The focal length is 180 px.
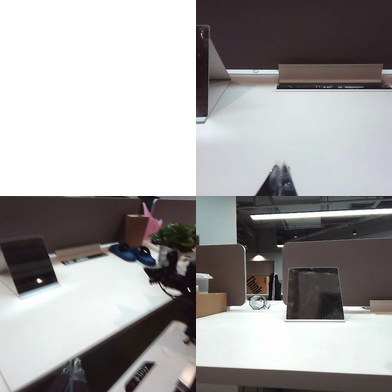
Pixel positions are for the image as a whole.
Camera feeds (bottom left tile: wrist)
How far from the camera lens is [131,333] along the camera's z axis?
0.698 meters

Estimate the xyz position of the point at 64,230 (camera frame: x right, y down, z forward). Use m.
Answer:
(-0.202, -0.380, 1.107)

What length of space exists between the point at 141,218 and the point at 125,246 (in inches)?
10.18

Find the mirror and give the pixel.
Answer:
[28,266]

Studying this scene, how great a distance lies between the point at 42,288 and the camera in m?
0.816

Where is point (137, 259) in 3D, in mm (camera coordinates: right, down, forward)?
(274, -238, 1303)

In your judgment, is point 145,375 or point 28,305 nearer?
point 145,375

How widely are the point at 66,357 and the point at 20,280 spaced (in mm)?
399

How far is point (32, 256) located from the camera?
2.640 feet

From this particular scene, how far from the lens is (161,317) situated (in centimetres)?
81.1

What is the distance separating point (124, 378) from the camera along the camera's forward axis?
19.28 inches

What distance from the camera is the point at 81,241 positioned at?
4.100ft

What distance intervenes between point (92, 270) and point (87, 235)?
1.081ft

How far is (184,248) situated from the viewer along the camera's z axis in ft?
3.599

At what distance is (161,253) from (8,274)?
3.020 feet

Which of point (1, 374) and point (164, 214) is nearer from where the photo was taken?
point (1, 374)

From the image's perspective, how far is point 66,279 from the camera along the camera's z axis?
0.934 metres

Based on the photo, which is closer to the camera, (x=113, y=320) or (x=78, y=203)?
(x=113, y=320)
